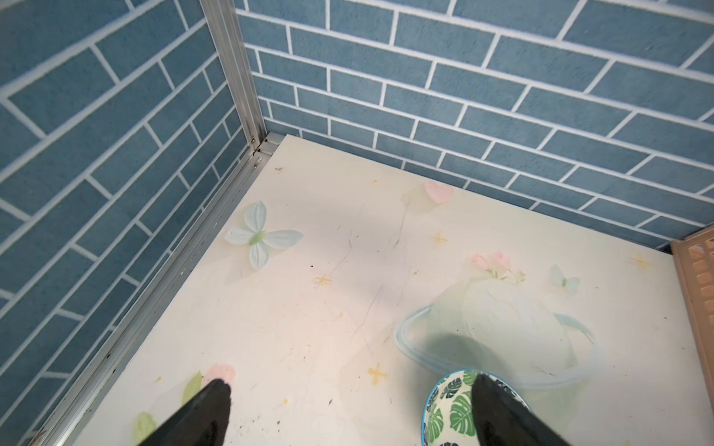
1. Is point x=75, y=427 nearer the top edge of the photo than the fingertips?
no
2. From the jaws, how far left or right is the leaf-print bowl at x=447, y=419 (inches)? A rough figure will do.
right by 4
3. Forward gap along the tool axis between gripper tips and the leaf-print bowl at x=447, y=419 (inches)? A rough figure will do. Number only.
4
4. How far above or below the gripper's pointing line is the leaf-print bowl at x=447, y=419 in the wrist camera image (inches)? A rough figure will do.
down by 8
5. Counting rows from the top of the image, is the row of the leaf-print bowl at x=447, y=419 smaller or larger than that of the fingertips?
larger
